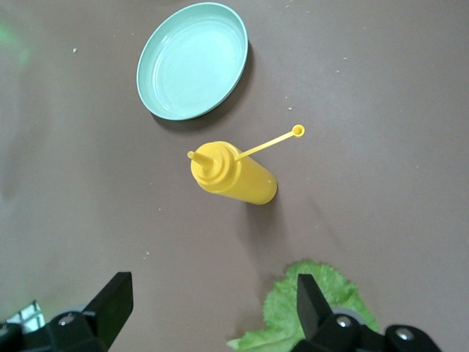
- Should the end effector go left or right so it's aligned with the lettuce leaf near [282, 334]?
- right
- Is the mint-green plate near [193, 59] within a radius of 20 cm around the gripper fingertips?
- nope
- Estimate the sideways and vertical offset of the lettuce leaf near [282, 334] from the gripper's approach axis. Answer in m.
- 0.064 m right and 0.133 m down
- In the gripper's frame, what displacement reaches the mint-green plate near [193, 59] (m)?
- 0.057 m left, 0.217 m up and 0.325 m forward
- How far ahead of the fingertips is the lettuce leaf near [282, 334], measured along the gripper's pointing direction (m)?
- approximately 0.137 m
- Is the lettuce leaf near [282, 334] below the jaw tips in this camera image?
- yep
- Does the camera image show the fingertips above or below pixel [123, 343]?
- above
